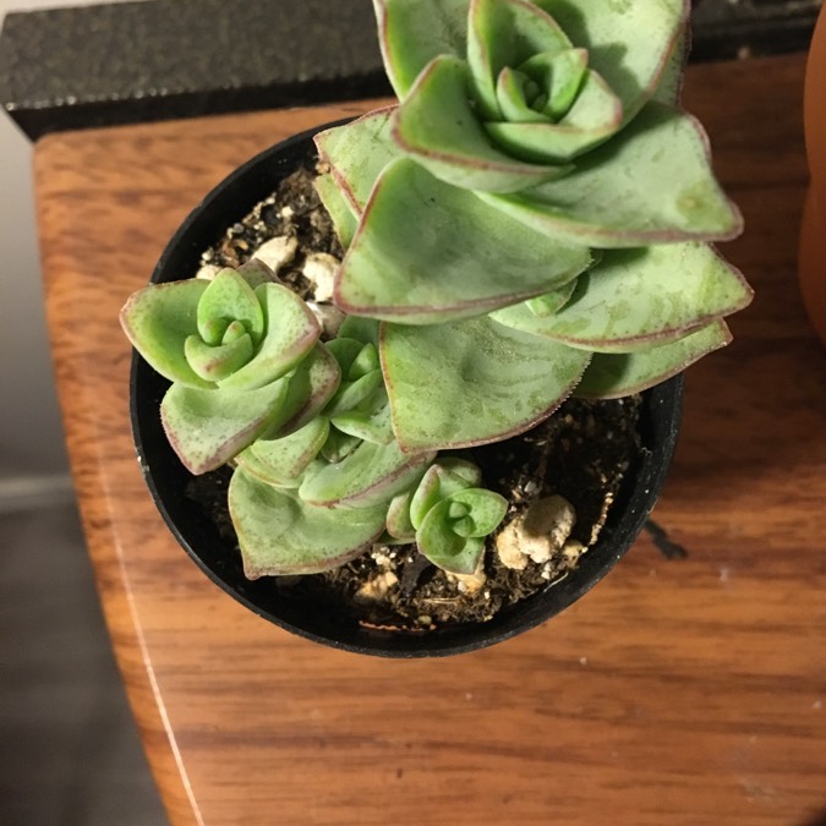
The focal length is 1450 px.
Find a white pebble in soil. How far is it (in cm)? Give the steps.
Position in the image: (536, 532)
Opposite edges: (501, 561), (570, 504)
Size in pixels = sqrt((570 - 501)^2 + (561 - 504)^2) = 89 px
Physical size ≈ 1.2 cm
Depth = focal length * physical size / size in pixels = 1450 * 1.2 / 89 = 19.6 cm
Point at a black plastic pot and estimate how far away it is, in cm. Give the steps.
Position in the image: (321, 612)
Opposite edges: (135, 353), (575, 597)
Size in pixels = sqrt((575 - 135)^2 + (597 - 353)^2) = 503 px
Physical size ≈ 6.8 cm
Depth = focal length * physical size / size in pixels = 1450 * 6.8 / 503 = 19.6 cm
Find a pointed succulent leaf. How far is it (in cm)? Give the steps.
Position in the image: (633, 190)
Opposite edges: (493, 204), (714, 175)
Size in pixels = sqrt((714 - 493)^2 + (204 - 175)^2) = 223 px
Physical size ≈ 2.3 cm
Depth = focal length * physical size / size in pixels = 1450 * 2.3 / 223 = 15.0 cm
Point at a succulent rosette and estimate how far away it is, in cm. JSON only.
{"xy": [525, 197], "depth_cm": 15.1}
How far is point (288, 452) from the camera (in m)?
0.176
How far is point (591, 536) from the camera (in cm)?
20.0
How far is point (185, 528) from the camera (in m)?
0.192
